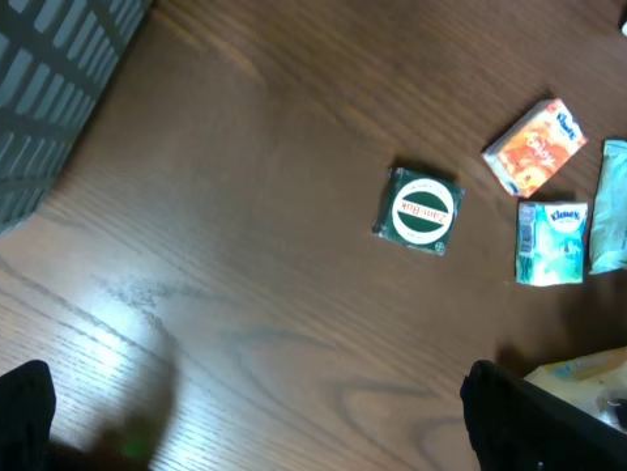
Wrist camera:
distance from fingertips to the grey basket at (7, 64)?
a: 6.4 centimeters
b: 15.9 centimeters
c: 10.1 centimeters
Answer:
b
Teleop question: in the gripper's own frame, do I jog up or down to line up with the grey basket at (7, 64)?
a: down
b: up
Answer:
b
